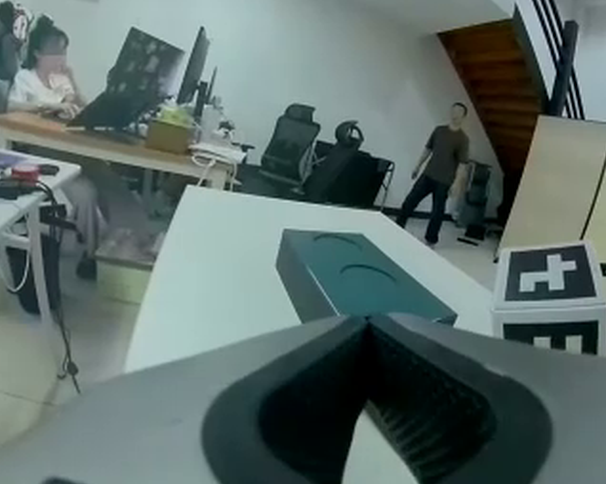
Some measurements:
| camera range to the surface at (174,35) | 8.5 ft |
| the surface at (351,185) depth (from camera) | 11.6 ft |
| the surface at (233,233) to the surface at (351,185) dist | 10.1 ft |
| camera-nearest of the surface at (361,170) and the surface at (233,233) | the surface at (233,233) |
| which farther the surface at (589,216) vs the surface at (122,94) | the surface at (589,216) |
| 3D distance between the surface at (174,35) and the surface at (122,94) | 7.6 ft |
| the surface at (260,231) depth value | 2.2 ft |
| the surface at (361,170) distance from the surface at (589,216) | 9.2 ft |
